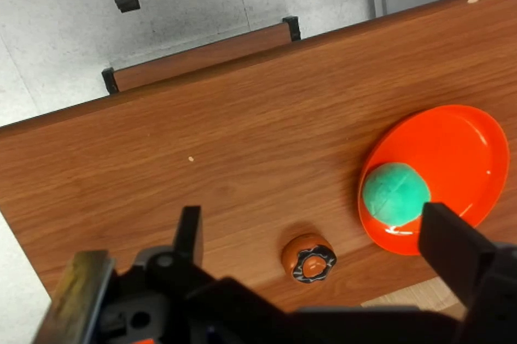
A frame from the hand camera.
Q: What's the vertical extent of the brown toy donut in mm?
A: about 27 millimetres
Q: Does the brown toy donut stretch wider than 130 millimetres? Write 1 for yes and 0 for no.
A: 0
